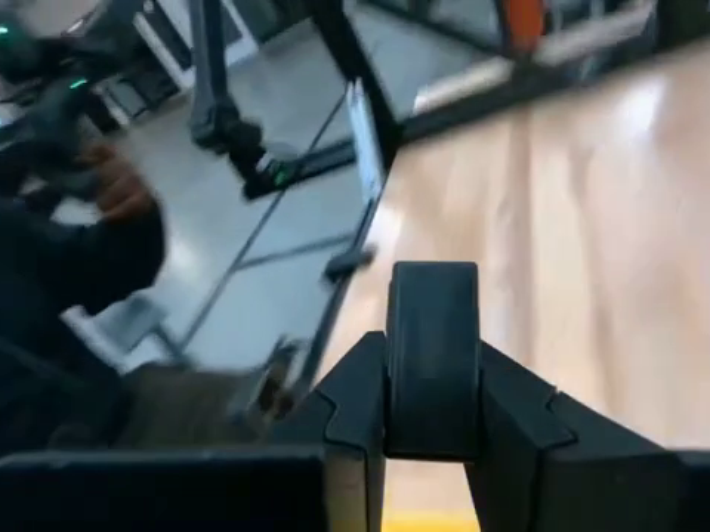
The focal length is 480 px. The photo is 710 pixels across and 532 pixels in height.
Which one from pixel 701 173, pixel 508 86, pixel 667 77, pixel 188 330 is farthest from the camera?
pixel 188 330

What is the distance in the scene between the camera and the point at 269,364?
0.373 m

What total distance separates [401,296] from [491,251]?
345 millimetres

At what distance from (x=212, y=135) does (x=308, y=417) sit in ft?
2.315

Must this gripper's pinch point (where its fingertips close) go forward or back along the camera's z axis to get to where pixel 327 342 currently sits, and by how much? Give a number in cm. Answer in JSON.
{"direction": "forward", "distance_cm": 32.8}

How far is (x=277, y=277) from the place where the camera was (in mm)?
2316

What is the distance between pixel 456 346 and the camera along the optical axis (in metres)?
0.082

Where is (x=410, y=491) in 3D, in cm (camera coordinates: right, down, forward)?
(3.4, 13.9, 29.2)

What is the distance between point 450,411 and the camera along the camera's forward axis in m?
0.078

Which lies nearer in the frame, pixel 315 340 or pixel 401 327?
pixel 401 327

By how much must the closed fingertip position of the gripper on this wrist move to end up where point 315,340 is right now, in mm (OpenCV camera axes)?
(-50, 49, 337)

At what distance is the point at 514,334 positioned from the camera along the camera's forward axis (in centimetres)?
33.9

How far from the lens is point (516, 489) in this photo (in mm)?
66

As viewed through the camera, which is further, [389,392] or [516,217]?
[516,217]

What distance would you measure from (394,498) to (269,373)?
13.1 centimetres

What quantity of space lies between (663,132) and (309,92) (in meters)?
3.638

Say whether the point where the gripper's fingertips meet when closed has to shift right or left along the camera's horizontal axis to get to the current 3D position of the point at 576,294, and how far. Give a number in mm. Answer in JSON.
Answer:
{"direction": "right", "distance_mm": 143}

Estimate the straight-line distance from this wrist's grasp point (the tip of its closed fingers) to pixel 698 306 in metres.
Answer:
0.262

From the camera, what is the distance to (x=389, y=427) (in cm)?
7.9

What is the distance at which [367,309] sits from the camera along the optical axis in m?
0.441

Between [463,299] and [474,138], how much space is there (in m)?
0.535

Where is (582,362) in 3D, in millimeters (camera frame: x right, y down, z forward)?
(143, 61, 296)

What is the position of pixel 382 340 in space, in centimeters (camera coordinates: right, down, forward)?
(0.6, 1.5, 9.8)

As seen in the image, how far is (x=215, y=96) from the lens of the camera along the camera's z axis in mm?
688

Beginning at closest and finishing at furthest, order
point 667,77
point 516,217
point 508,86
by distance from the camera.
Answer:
point 516,217, point 667,77, point 508,86

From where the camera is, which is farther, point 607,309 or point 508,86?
point 508,86

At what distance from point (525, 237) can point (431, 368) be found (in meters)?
0.355
